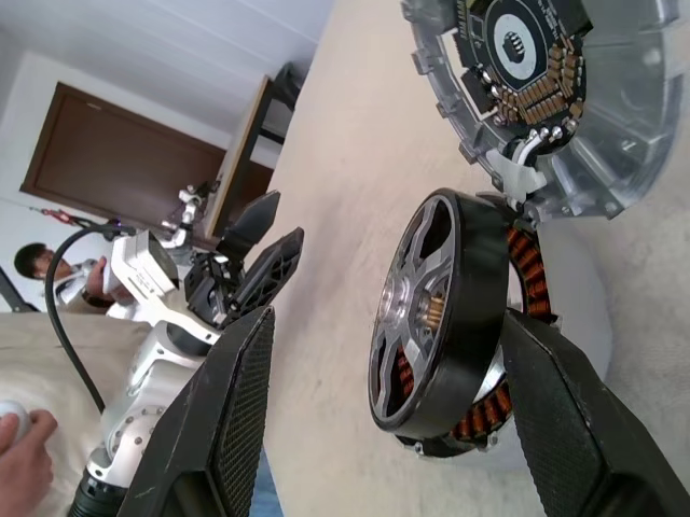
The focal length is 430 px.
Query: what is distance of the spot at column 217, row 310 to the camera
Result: About 12 in.
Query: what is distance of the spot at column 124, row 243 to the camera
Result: About 11 in.
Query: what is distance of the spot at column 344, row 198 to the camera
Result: About 15 in.
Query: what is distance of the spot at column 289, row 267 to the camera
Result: About 11 in.
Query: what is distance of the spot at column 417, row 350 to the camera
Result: About 4 in.
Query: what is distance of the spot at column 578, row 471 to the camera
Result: About 3 in.
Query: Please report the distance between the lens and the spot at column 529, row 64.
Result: About 4 in.
